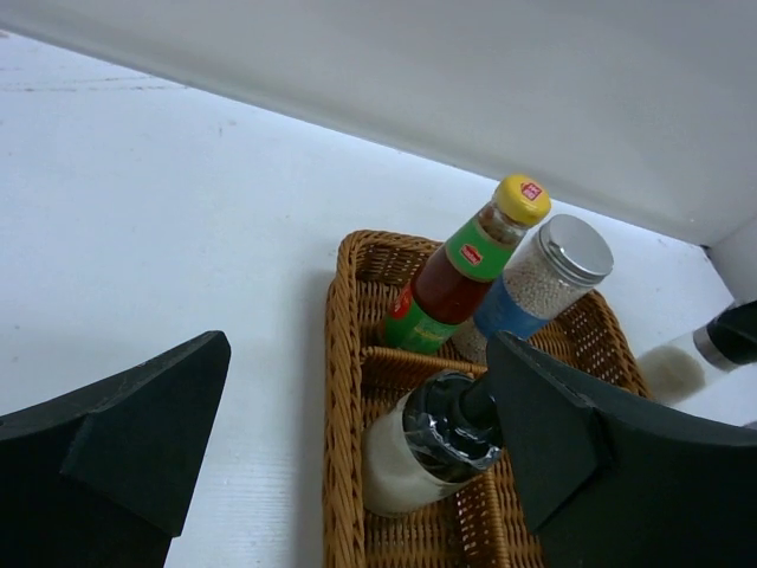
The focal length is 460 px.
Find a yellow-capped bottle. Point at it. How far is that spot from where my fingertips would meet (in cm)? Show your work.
Where the fingertips would meet: pixel (355, 342), depth ≈ 14.9 cm
Yellow-capped bottle: pixel (445, 290), depth ≈ 31.5 cm
Ahead = object depth − fingertip depth = 31.5 − 14.9 = 16.6 cm
Right of the fingertips ≈ 5.6 cm
Down from the fingertips ≈ -1.7 cm
Total distance = √(ahead² + right² + down²) = √(16.6² + 5.6² + (-1.7)²) = 17.6 cm
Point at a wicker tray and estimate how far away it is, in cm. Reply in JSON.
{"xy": [474, 529], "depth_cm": 30.9}
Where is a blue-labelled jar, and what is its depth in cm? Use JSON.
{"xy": [565, 259], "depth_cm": 31.8}
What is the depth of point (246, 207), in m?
0.45
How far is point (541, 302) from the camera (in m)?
0.35
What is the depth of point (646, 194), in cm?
72.8
